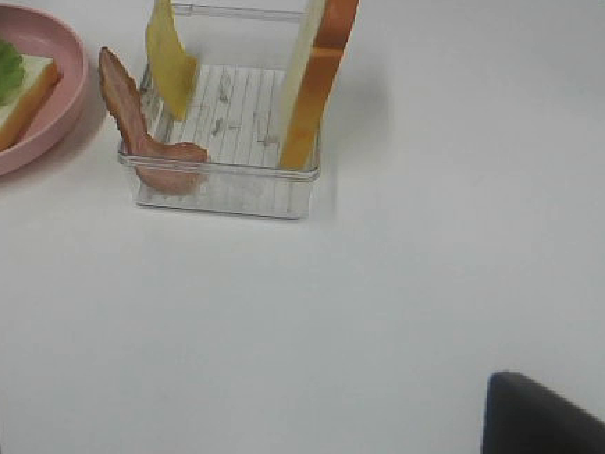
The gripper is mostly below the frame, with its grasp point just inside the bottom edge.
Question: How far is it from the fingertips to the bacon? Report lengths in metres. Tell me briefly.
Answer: 0.361m from the fingertips.

